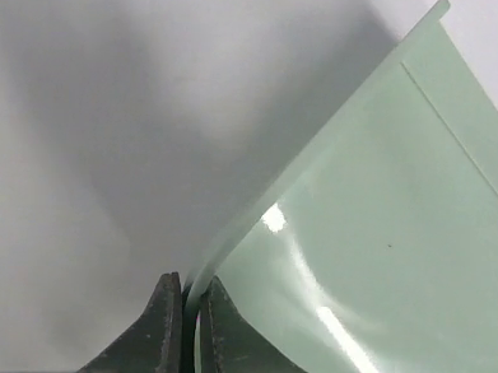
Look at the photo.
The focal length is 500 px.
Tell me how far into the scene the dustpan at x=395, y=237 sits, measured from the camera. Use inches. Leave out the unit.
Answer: 7.3
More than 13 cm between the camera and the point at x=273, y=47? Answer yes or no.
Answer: Yes.
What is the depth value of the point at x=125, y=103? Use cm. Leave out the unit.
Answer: 17.8
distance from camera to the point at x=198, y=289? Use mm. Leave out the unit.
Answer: 125
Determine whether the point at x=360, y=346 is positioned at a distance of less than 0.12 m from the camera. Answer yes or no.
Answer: No.
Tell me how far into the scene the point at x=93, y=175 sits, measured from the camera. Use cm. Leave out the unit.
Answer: 18.1
